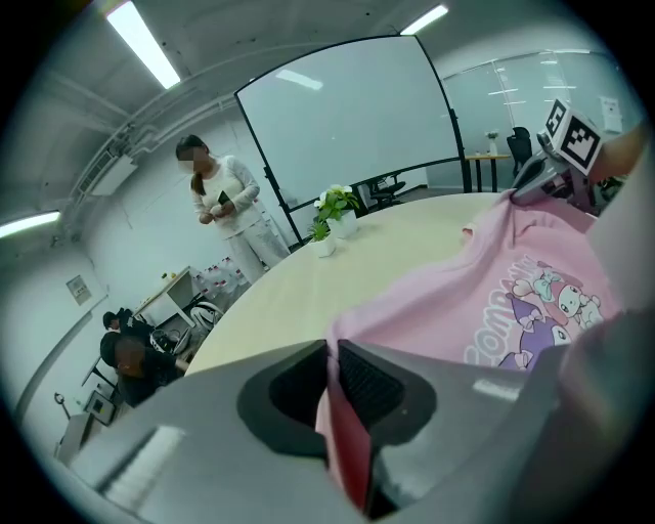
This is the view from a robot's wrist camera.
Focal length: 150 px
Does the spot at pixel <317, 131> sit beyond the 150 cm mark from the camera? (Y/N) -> N
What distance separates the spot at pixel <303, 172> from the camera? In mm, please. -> 835 mm
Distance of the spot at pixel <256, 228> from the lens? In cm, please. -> 106 cm
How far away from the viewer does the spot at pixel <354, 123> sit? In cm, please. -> 67 cm
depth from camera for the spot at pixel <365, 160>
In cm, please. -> 78 cm
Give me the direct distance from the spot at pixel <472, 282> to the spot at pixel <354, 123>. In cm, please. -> 96 cm
